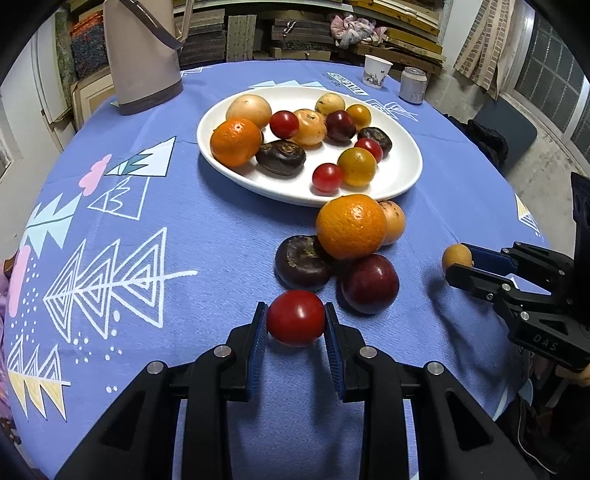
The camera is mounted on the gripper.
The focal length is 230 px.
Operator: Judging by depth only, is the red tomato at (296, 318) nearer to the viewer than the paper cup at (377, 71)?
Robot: yes
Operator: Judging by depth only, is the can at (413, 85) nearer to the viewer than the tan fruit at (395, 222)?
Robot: no
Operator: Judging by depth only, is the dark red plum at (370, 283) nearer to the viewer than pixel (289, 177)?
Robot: yes
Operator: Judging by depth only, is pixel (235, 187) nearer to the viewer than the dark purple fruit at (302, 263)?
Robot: no
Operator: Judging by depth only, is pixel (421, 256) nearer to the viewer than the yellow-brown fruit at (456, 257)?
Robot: no
